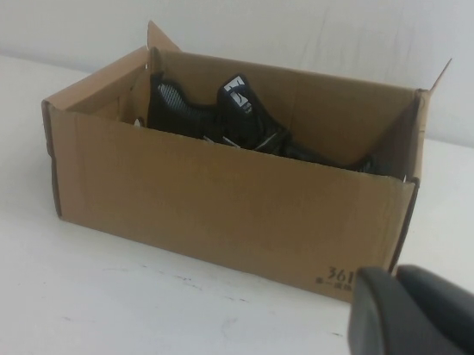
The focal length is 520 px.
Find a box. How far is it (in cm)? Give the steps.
Pixel: (225, 208)
Endpoints: (42, 111), (417, 191)
Size in the image = √((417 - 42)² + (191 - 111)²) = 383 px
Physical size ≈ 32.0 cm
Depth = focal length · physical size / size in the image = 520 · 32.0 / 383 = 43.4 cm
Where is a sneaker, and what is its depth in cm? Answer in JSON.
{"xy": [212, 121], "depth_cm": 55.9}
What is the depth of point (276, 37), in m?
0.763
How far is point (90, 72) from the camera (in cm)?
92.9
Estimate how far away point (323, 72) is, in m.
0.760
